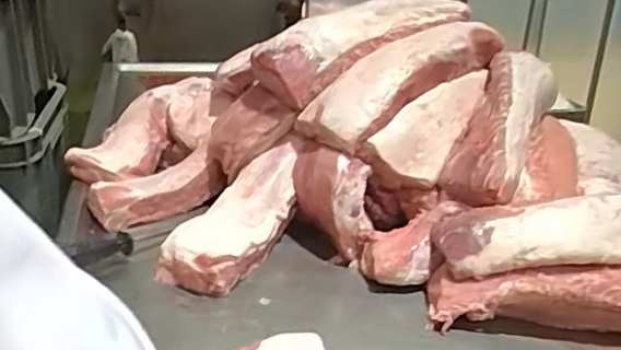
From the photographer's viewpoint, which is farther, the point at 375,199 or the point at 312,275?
the point at 375,199

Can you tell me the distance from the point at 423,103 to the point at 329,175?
0.232 m

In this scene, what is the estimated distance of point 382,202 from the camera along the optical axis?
1.107 meters

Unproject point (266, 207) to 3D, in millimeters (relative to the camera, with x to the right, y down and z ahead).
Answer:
(-73, 53, 1039)

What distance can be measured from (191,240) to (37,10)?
0.491 m

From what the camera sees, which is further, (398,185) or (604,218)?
(398,185)

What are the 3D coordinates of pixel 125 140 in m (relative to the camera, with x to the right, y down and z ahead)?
(-0.380, -0.071, 1.291)

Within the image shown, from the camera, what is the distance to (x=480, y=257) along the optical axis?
87.2cm

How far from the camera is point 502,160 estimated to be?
97.8 centimetres

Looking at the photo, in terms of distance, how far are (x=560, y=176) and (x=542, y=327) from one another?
0.303 metres

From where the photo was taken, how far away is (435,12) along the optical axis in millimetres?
1246

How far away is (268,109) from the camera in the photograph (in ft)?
3.702

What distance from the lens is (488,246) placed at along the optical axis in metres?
0.871

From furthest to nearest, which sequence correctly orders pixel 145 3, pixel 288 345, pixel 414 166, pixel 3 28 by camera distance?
pixel 145 3 > pixel 414 166 > pixel 3 28 > pixel 288 345

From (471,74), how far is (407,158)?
0.249m

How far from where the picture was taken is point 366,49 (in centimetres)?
115.2

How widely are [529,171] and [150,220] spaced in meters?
0.643

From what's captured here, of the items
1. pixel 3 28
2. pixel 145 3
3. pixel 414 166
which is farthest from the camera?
pixel 145 3

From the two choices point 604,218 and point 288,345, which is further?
point 604,218

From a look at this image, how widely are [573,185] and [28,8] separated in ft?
3.163

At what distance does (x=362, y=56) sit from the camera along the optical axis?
113.9 centimetres

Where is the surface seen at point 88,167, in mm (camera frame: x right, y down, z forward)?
(-413, -13, 1168)

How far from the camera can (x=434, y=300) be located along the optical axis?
0.895m
